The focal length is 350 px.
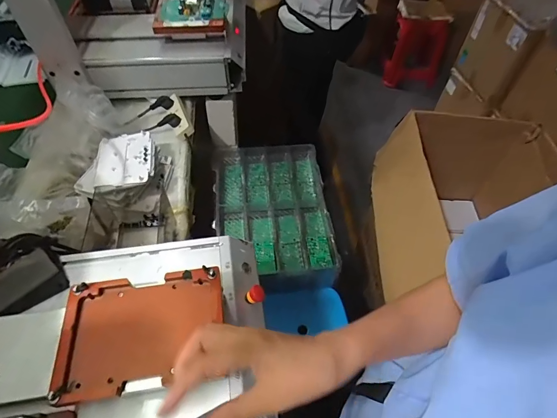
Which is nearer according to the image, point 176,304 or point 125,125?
point 176,304

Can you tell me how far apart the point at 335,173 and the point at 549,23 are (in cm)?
102.6

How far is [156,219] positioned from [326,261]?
466mm

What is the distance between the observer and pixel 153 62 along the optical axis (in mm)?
946

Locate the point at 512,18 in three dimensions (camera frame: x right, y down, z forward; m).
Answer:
(0.982, -0.799, 1.443)

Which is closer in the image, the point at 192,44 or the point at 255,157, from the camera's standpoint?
the point at 192,44

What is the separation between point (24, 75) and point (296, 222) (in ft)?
3.307

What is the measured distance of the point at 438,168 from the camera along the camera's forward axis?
115.9 cm

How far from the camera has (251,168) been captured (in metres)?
1.187

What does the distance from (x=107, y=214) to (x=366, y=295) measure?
38.82 inches

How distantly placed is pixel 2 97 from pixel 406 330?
1354 millimetres

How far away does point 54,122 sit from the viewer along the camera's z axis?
2.971ft

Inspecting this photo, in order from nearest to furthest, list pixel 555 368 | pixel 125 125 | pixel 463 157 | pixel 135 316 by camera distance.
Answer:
pixel 555 368 → pixel 135 316 → pixel 125 125 → pixel 463 157

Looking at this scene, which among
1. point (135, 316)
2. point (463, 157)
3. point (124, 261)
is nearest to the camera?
point (135, 316)

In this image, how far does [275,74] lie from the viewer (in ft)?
4.466

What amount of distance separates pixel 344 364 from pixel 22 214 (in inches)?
24.20

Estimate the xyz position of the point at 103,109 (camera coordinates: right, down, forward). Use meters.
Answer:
(-0.463, -0.263, 0.916)

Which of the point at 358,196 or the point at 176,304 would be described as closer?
the point at 176,304

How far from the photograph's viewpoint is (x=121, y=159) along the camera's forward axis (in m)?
0.827

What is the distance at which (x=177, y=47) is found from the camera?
1.001 metres

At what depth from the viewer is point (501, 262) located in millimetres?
265

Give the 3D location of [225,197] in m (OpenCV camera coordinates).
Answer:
(-0.168, -0.037, 1.097)

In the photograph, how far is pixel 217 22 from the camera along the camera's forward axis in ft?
3.098
